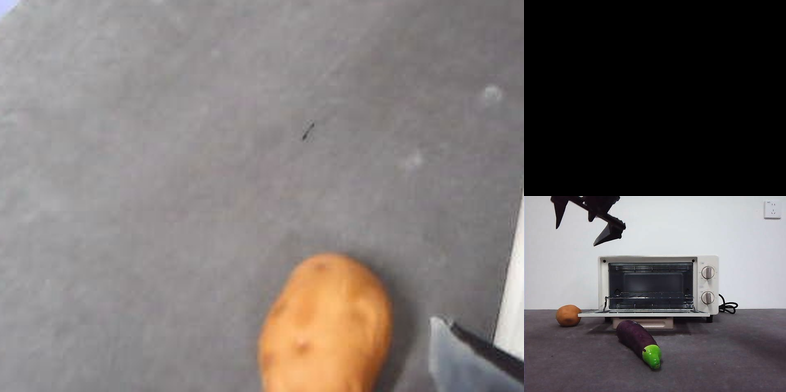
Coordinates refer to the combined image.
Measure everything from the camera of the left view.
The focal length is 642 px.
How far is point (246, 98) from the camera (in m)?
0.473
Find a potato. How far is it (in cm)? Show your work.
Pixel: (326, 337)
Opposite edges: (266, 318), (381, 365)
Size in the image = √((381 - 266)² + (365 - 318)²) = 124 px
Physical size ≈ 6.0 cm
Distance from the camera = focal length · physical size / size in the image = 642 · 6.0 / 124 = 31.1 cm
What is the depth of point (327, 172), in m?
0.421
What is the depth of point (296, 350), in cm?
30.9
